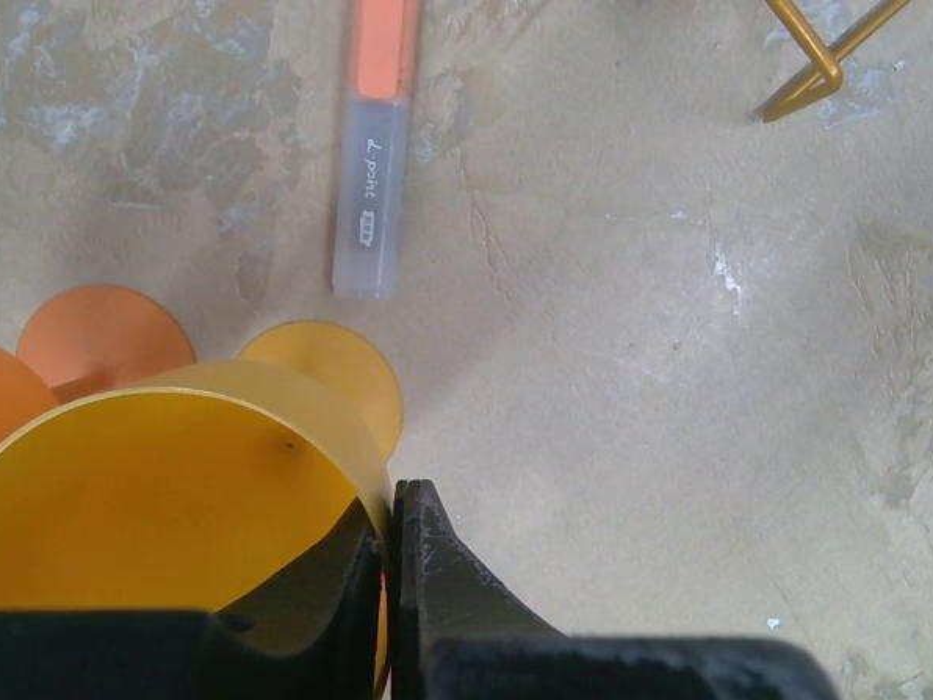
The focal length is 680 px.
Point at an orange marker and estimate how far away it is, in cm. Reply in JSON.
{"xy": [373, 157], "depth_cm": 24.8}
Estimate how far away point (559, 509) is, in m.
0.293
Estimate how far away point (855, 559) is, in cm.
30.1
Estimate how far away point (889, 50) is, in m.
0.256
